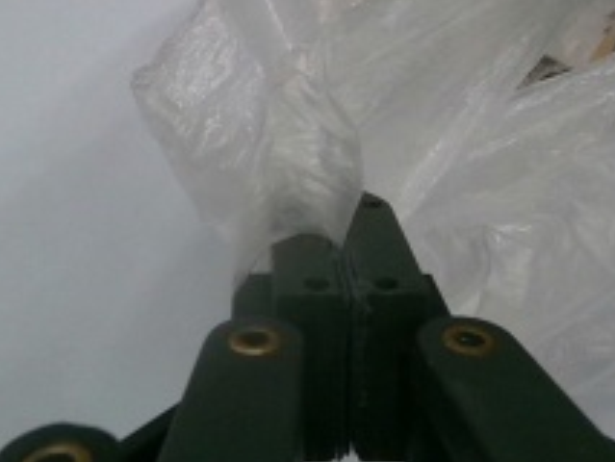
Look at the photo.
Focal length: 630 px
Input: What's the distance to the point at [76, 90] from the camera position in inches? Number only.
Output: 9.2
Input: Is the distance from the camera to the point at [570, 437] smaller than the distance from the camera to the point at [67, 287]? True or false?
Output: True
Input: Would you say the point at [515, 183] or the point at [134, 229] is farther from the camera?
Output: point at [134, 229]
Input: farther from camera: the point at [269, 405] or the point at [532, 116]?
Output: point at [532, 116]
